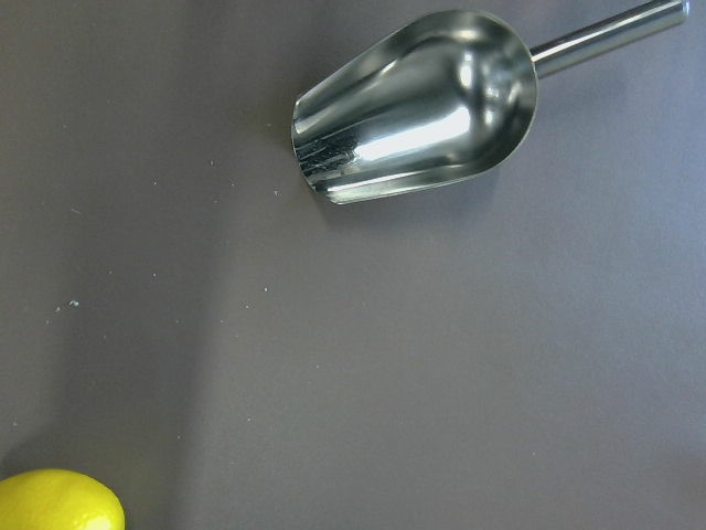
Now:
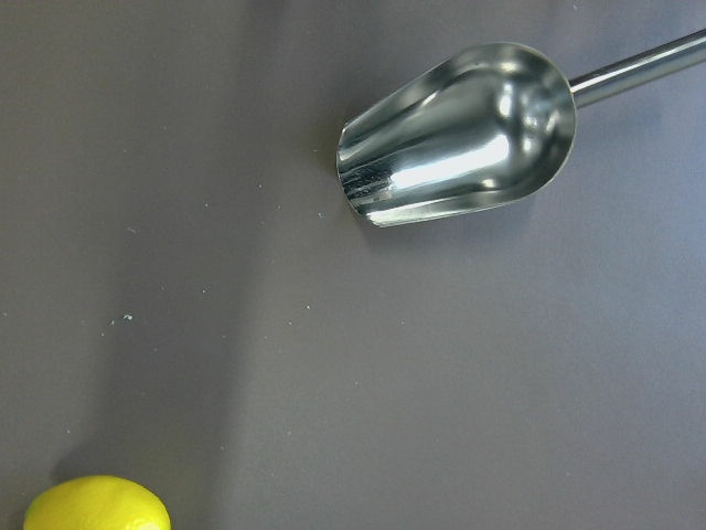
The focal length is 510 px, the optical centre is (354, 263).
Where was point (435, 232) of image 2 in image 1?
[396, 209]
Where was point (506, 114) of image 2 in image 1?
[468, 85]
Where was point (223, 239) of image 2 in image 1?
[173, 219]
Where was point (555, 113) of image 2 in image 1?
[516, 83]
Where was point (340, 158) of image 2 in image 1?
[295, 131]
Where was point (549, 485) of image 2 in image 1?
[515, 464]
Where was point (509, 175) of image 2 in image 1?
[471, 148]
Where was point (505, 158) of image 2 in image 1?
[467, 131]
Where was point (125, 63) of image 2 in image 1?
[62, 31]
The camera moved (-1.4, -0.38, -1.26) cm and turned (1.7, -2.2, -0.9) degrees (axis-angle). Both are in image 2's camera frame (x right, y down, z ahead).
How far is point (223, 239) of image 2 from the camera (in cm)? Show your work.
Match in image 1: (173, 219)
Lens distortion: small
Without the rotation = (173, 219) rotated by (-1.7, 2.2, 0.9) degrees = (196, 232)
Disparity in x = 196 - 223 = -27 px
Pixels from centre = 196 - 354 = -158 px
Depth = (focal length * move right - pixels from centre * move ahead) / disparity = (510 * (-1.4) - (-158) * (-1.26)) / (-27) = (-714 - 199.08) / (-27) = -913.08 / (-27) = 33.8 cm
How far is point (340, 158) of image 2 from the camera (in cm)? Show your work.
Match in image 1: (295, 131)
Lens distortion: small
Without the rotation = (295, 131) rotated by (-1.7, 2.2, 0.9) degrees = (317, 147)
Disparity in x = 317 - 340 = -23 px
Pixels from centre = 317 - 354 = -37 px
Depth = (focal length * move right - pixels from centre * move ahead) / disparity = (510 * (-1.4) - (-37) * (-1.26)) / (-23) = (-714 - 46.62) / (-23) = -760.62 / (-23) = 33.1 cm
